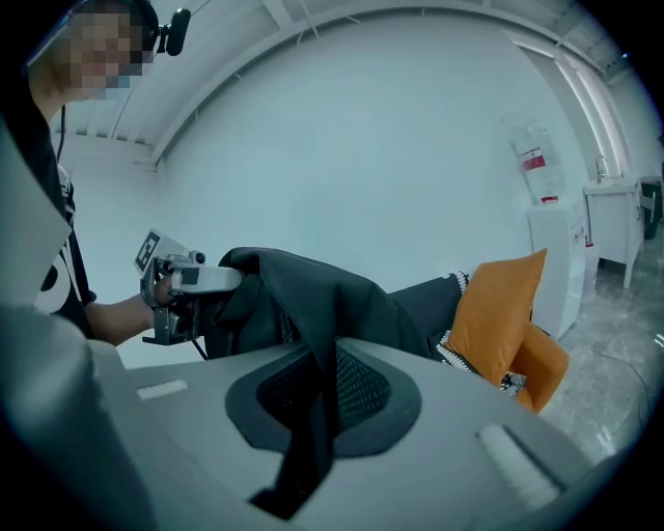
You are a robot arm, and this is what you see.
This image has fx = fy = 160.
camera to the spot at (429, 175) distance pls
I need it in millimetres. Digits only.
757
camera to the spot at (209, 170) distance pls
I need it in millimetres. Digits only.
1068
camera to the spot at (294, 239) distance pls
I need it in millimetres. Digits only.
1003
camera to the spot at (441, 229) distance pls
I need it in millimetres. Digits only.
797
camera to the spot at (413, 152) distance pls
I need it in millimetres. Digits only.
752
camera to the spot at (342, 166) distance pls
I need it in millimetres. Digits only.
856
